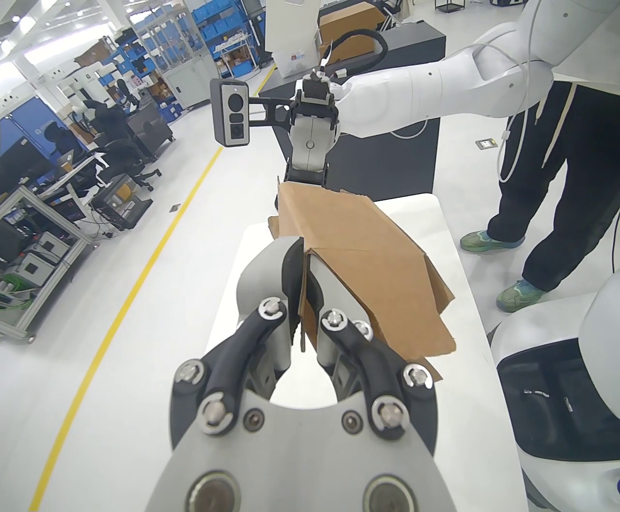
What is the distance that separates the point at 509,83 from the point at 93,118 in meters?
4.541

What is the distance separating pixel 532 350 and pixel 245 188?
7.453ft

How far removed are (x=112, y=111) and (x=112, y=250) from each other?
2.007 meters

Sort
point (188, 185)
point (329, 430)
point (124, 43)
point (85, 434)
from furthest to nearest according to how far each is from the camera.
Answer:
1. point (124, 43)
2. point (188, 185)
3. point (85, 434)
4. point (329, 430)

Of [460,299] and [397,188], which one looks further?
[397,188]

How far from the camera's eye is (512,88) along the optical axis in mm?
312

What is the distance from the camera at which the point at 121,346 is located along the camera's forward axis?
1.557 metres

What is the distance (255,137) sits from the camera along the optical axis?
9.714 feet

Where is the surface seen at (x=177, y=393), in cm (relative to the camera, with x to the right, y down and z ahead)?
(-3.8, 4.1, 6.8)

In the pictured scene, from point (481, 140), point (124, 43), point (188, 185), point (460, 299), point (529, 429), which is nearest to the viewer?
point (460, 299)

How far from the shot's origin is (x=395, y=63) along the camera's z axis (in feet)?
2.701

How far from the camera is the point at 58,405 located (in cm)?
142.6

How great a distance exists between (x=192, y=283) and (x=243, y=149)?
1934 mm

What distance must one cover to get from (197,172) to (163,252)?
4.338 ft

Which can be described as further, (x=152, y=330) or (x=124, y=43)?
(x=124, y=43)

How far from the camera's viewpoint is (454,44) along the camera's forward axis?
2829mm

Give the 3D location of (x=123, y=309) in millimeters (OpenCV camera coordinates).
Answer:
(-1417, 398, 1779)

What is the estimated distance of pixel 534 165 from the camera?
71.4 cm

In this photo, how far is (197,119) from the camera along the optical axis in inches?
174.18

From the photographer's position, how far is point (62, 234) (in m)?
2.375

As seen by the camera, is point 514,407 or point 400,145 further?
point 400,145

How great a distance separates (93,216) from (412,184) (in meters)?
3.251

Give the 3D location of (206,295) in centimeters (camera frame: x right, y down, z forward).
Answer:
(-66.6, 25.4, 159.4)
